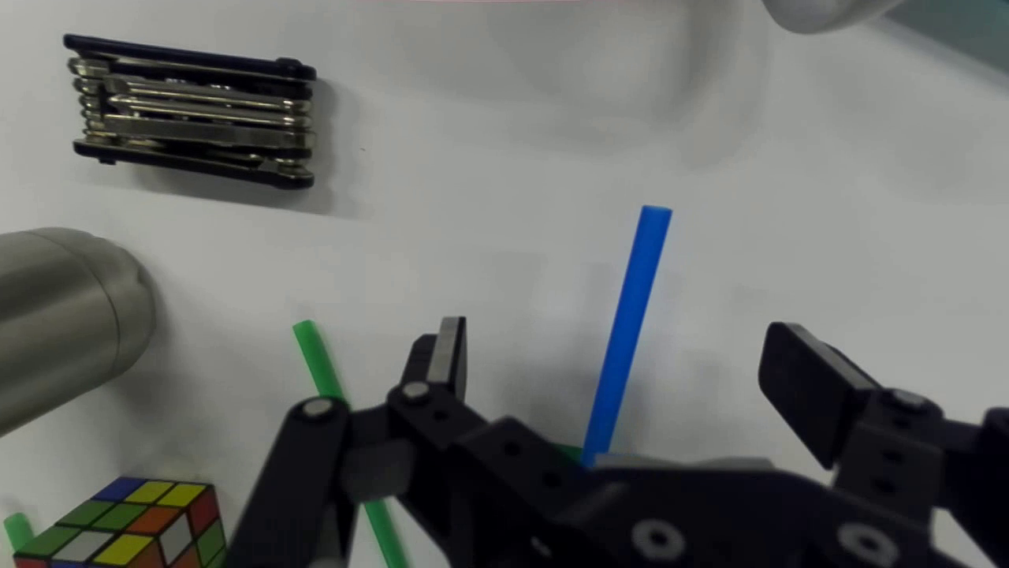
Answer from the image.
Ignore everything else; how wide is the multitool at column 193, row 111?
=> Approximately 0.041 m
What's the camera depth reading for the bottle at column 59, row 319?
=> Approximately 0.196 m
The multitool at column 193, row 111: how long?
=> Approximately 0.083 m
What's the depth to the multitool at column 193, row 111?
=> Approximately 0.186 m
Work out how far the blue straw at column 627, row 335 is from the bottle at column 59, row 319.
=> Approximately 0.200 m
